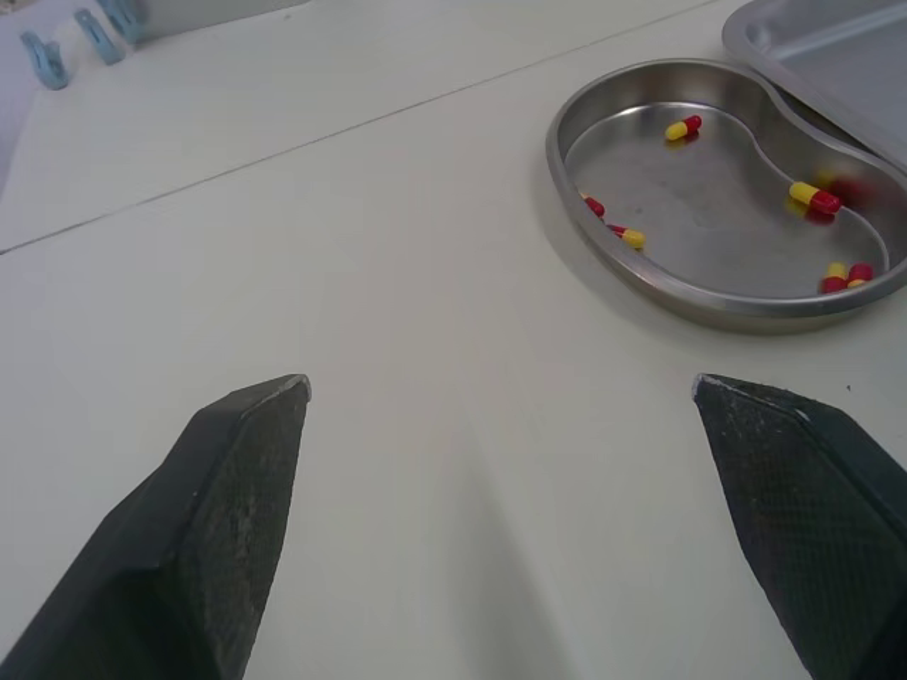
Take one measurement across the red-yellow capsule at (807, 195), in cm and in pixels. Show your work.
Actual size ≈ 2.1 cm
Edge pixels: (789, 188), (839, 208)
Size in the image = √((839 − 789)² + (208 − 188)²) = 54 px
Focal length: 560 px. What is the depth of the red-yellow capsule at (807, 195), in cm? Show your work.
Distance = focal length × actual size ÷ size in the image = 560 × 2.1 ÷ 54 = 21.8 cm
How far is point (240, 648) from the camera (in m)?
0.068
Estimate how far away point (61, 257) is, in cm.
31.3
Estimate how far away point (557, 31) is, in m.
0.384
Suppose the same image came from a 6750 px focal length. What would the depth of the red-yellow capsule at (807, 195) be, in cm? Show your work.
Distance = focal length × actual size ÷ size in the image = 6750 × 2.1 ÷ 54 = 262.5 cm
